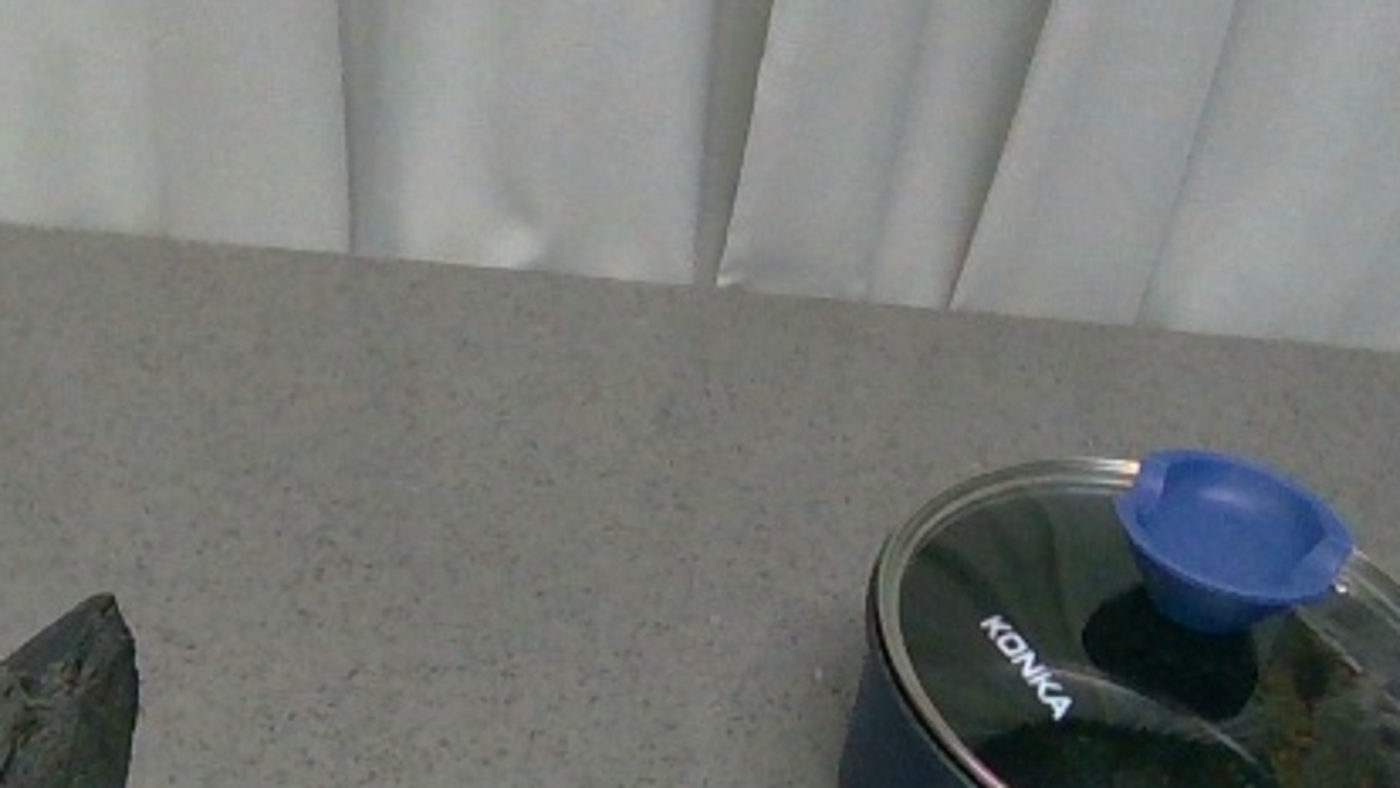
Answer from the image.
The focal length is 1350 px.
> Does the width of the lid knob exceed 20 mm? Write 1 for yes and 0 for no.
1
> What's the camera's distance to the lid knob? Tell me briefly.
364 mm or so.
